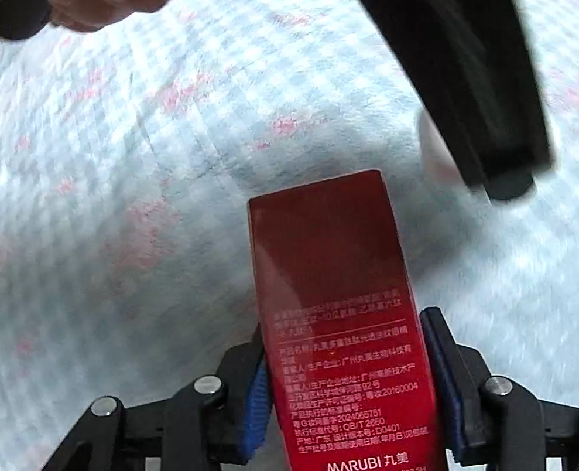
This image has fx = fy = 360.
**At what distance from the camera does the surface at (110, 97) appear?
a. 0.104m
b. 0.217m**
b. 0.217m

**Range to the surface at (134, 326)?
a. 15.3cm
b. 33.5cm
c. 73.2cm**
a. 15.3cm

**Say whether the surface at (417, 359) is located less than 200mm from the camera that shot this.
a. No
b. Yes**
b. Yes

